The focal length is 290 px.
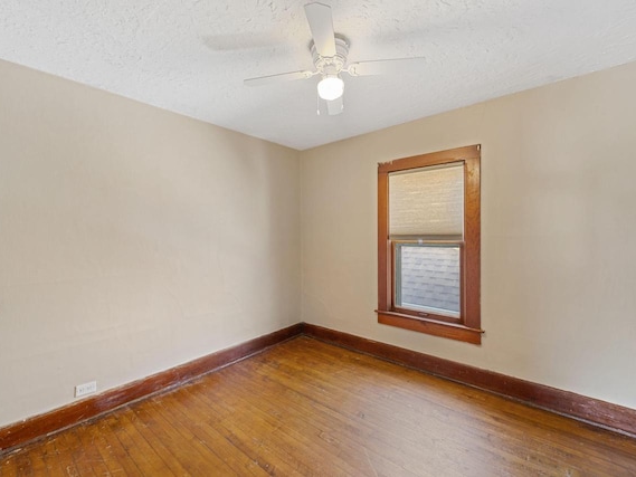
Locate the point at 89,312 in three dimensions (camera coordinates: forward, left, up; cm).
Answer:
(210, 170, -55)

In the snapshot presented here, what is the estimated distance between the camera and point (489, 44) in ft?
5.92

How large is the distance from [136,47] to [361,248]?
260cm

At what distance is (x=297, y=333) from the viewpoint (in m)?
3.82

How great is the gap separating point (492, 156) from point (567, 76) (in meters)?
0.68

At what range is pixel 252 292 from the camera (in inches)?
130

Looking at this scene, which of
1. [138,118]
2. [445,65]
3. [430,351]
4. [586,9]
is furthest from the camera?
[430,351]

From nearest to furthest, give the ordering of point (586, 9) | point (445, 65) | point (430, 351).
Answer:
point (586, 9) < point (445, 65) < point (430, 351)

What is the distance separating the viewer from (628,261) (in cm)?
205

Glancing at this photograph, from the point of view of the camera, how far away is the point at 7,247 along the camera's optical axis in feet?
5.80

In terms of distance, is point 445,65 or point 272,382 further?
point 272,382

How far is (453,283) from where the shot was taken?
279 cm

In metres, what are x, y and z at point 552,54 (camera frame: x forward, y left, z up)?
(1.92, -1.48, 1.17)

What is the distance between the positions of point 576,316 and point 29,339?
150 inches

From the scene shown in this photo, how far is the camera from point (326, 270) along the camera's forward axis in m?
3.65

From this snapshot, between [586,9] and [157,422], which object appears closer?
[586,9]

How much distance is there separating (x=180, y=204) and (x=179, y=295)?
836mm

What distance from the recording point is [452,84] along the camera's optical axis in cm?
227

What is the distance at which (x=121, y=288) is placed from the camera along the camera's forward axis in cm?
226

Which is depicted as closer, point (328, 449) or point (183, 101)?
point (328, 449)

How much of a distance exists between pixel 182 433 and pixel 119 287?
1189 mm

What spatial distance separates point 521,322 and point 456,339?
53cm

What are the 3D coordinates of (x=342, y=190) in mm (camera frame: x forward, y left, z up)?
(3498, -283, 574)
